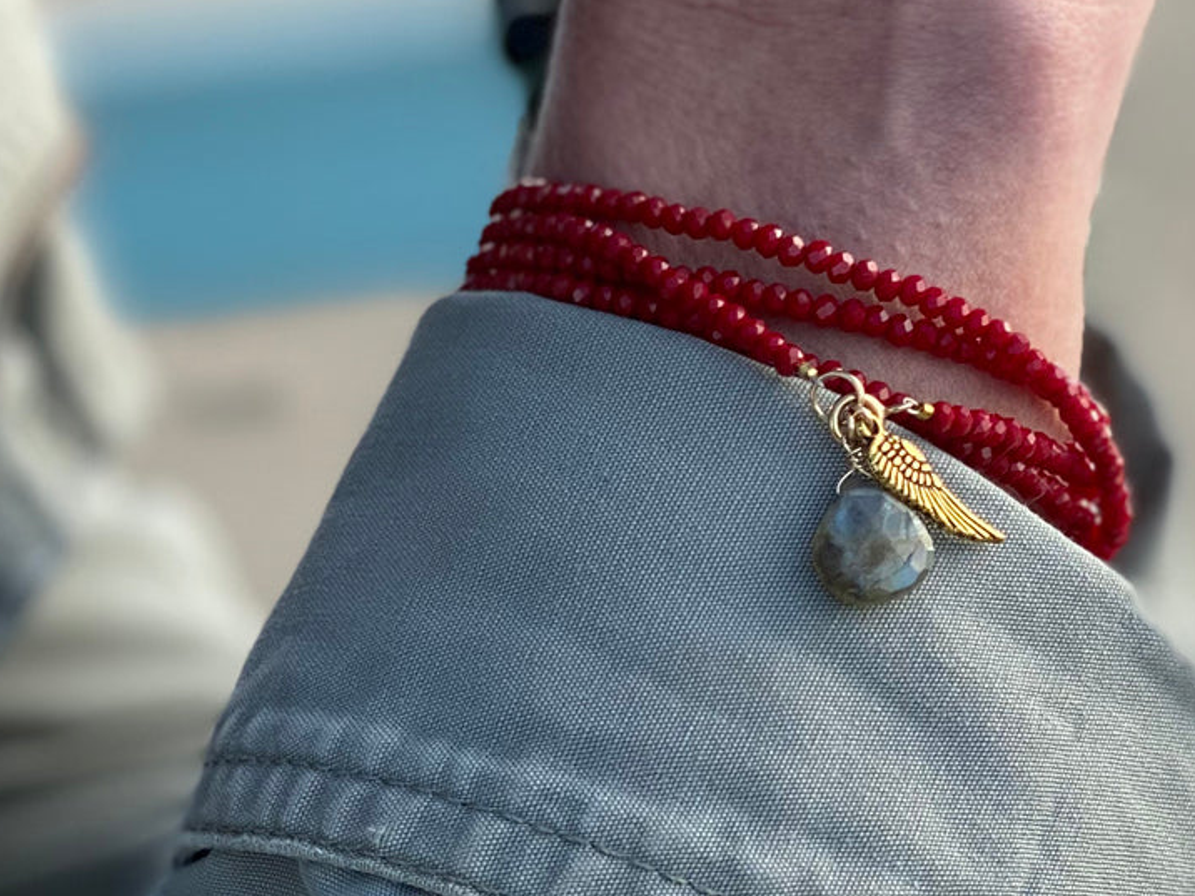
I need to know: is the gray shirt cuff at (780, 751) over 55 centimetres from the camera? Write 1 for yes and 0 for no.

0

I'm wondering how far the gold angel wing charm at (920, 486) is from the red beaded bracelet at (880, 306).

~2.1 centimetres.

At what distance from the camera does the gray stone pendant bead at (870, 546) appear?

~33.6 centimetres.

camera to the red beaded bracelet at (880, 306) distance pls

~34.7 centimetres.

What is the depth value of the surface at (952, 536)?

~34.2 centimetres.

How much distance separates the camera from the gold angel wing charm at (920, 486)?

~34.0 centimetres.

